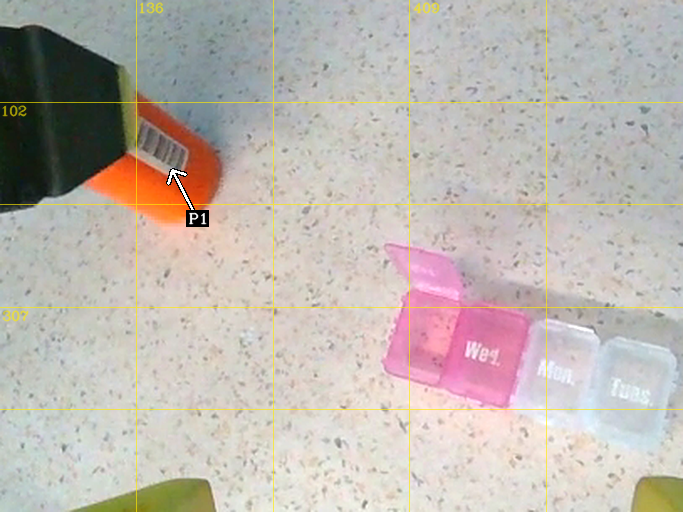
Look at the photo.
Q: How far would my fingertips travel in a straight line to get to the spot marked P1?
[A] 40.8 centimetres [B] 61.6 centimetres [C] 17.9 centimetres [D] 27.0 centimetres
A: D
